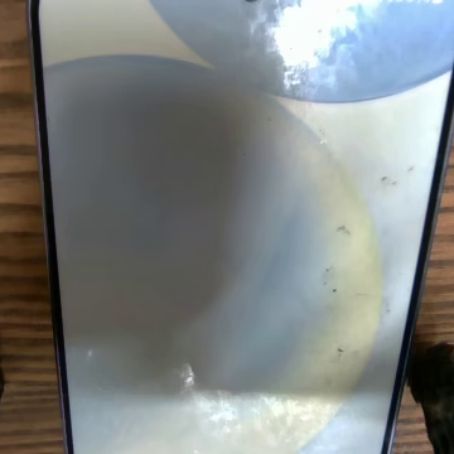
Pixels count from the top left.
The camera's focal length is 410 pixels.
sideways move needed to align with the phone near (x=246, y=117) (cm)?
1.0 cm right.

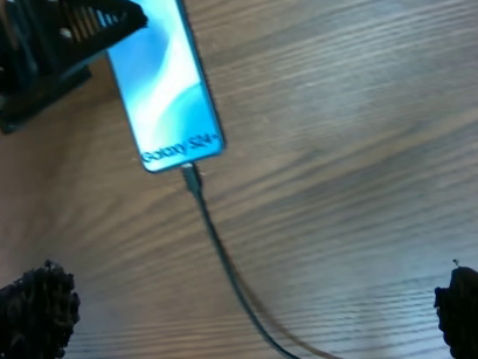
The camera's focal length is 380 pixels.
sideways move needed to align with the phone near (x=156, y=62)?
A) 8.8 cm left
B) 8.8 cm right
A

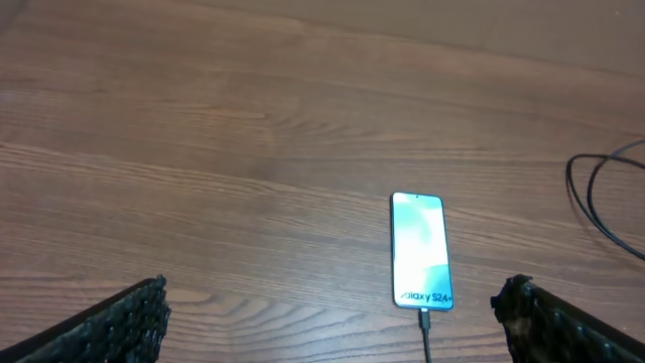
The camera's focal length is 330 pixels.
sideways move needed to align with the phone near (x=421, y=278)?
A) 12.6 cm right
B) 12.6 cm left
A

